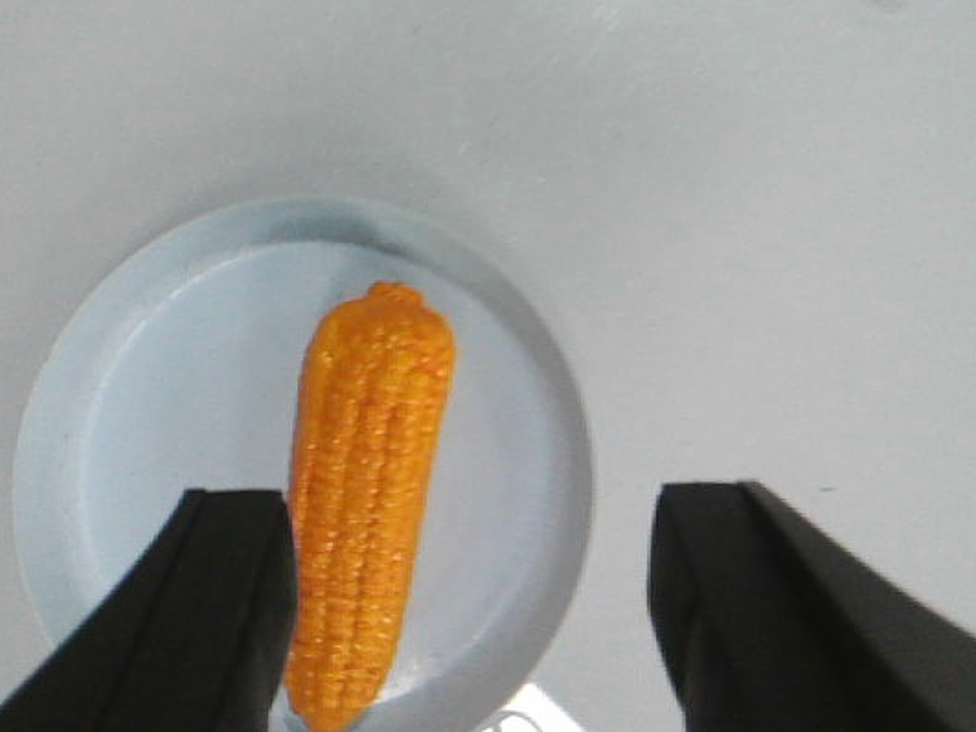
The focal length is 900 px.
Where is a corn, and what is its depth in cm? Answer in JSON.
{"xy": [361, 497], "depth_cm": 26.9}
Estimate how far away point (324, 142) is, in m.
0.307
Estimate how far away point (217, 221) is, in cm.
29.2
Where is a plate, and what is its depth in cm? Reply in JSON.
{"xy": [109, 425], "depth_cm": 30.3}
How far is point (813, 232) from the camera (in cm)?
30.5
